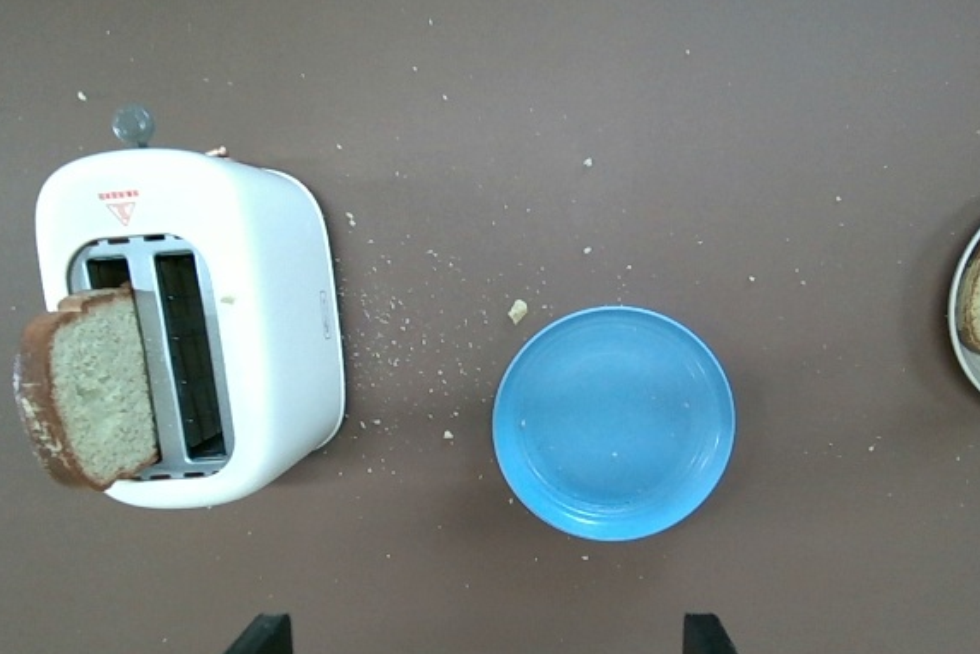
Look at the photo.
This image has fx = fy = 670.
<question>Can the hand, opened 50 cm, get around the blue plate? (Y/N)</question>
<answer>Y</answer>
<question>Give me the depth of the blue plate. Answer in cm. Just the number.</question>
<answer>55.9</answer>
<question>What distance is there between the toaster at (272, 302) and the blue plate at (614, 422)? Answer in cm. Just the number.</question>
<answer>28.7</answer>
